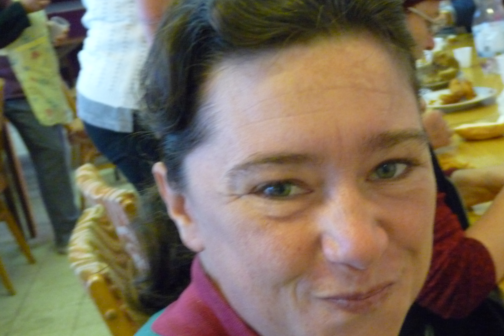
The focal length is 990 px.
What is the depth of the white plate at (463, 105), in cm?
262.0
